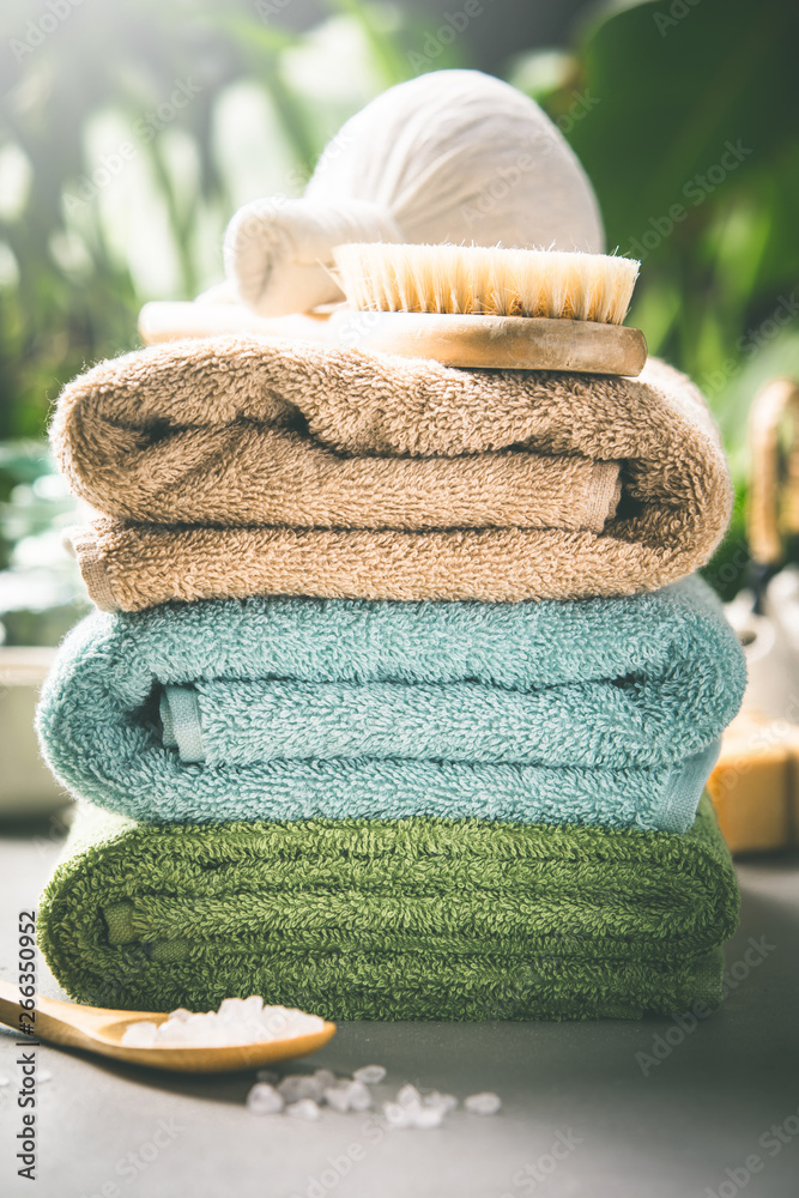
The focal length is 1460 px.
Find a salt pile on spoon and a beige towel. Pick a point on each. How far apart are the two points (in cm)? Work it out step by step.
Salt pile on spoon: pixel (223, 1026), depth ≈ 51.6 cm
Beige towel: pixel (382, 476), depth ≈ 52.4 cm
Difference across the image ≈ 20.4 cm
Depth difference = 52.4 - 51.6 = 0.8 cm
Distance = √(difference across the image² + depth difference²) = √(20.4² + 0.8²) = 20.4 cm
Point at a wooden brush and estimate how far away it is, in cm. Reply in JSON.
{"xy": [490, 307], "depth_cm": 53.7}
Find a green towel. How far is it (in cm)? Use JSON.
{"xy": [394, 917], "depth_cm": 55.3}
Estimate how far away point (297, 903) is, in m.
0.551
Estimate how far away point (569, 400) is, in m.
0.524
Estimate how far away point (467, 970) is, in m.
0.557
